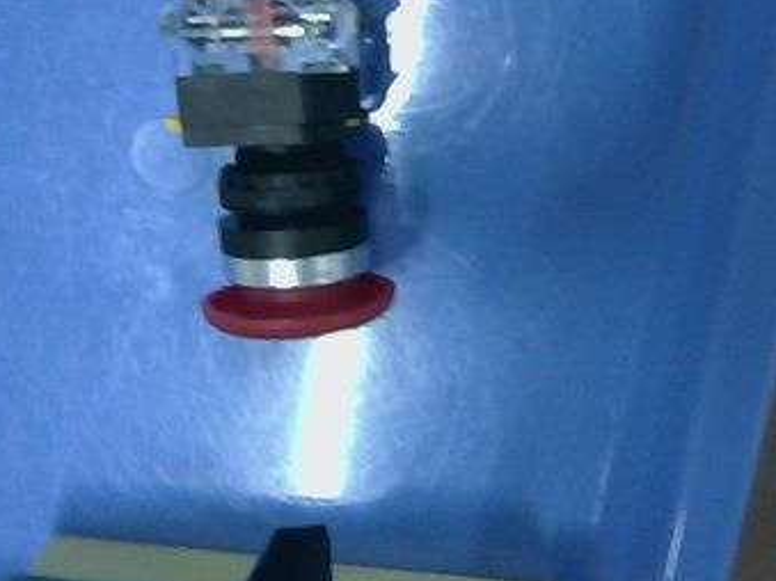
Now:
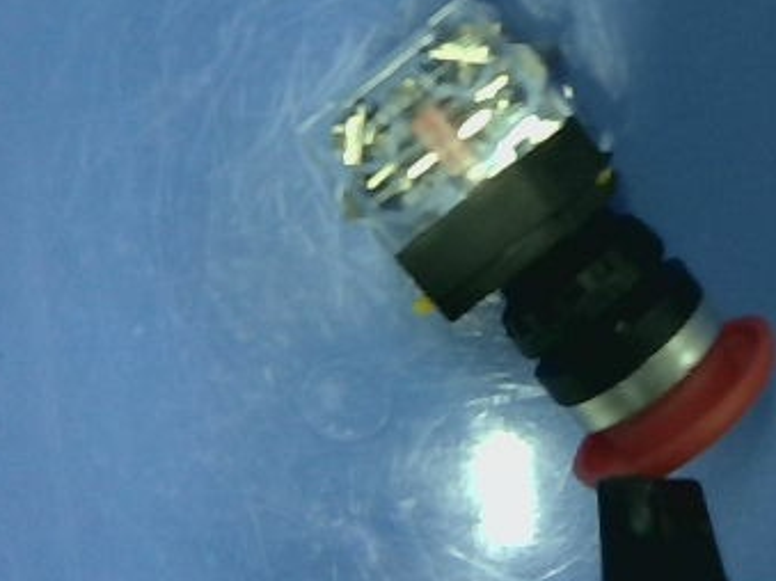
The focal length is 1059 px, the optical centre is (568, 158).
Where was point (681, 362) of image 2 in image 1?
moved
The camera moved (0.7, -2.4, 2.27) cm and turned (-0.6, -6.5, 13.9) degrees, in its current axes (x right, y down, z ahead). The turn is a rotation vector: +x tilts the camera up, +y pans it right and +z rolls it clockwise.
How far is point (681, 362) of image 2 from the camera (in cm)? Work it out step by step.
Same point in image 1: it moved, so can't triangulate
Depth ≈ 16.8 cm
